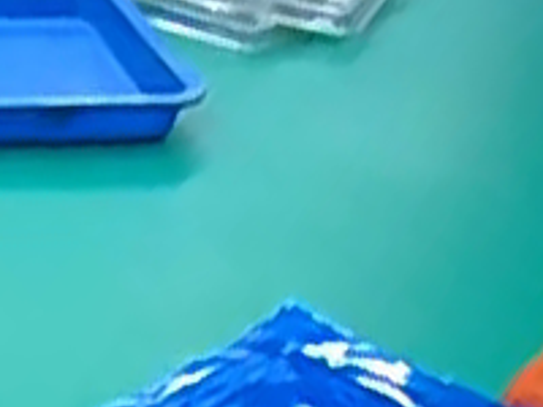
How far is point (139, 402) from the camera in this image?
56.4 cm

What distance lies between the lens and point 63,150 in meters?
0.731

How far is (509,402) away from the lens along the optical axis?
1.932 ft

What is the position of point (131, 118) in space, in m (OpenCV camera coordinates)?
(-0.062, -0.038, 0.741)

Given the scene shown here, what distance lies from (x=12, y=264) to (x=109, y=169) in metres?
0.106

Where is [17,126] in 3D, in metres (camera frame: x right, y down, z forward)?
(-0.110, -0.033, 0.722)

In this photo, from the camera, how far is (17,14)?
0.833m

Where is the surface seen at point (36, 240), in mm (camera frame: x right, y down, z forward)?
(-93, 15, 666)

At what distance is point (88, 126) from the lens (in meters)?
0.738

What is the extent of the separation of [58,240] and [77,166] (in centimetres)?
6.2

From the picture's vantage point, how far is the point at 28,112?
721 mm

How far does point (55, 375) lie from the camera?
1.859ft

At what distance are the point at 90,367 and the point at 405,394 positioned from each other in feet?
0.355

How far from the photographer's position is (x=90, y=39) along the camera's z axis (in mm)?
824

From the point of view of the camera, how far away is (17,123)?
72.2cm
